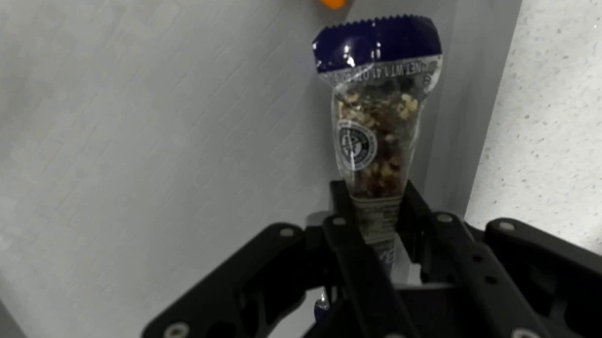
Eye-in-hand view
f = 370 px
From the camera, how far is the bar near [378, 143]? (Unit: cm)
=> It's roughly 13.4 cm from the lens.
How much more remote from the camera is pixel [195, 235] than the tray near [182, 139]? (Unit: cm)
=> Pixel [195, 235] is 3.5 cm farther back.
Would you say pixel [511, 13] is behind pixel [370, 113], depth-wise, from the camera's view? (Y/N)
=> Y
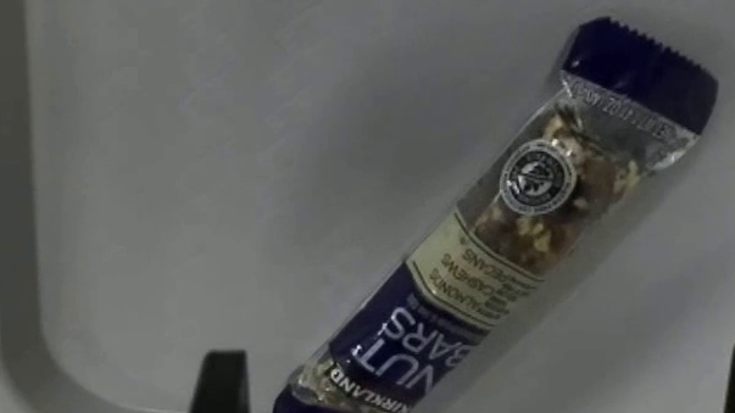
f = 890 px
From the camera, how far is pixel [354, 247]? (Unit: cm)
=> It's roughly 26.8 cm from the lens.
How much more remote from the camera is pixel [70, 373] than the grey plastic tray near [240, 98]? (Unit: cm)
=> Pixel [70, 373] is 4.9 cm farther back.
